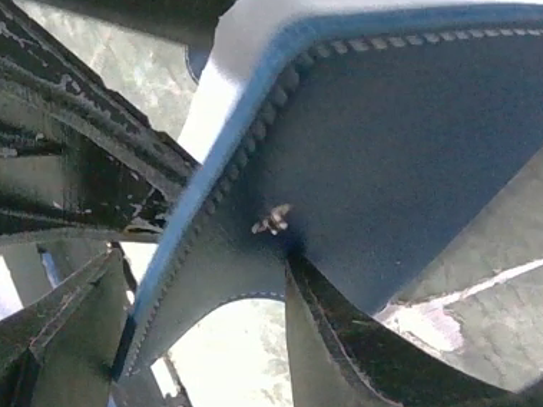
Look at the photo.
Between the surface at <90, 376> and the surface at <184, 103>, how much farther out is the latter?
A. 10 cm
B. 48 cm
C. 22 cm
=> A.
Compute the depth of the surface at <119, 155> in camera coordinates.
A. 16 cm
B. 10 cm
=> B.
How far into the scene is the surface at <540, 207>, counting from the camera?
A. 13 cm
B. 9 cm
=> A.
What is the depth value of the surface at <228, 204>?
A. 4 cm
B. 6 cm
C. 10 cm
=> C.
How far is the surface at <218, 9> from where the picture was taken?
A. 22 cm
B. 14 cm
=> B.
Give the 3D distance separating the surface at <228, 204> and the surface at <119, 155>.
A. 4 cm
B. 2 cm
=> B.
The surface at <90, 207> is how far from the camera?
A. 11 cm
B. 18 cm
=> A.
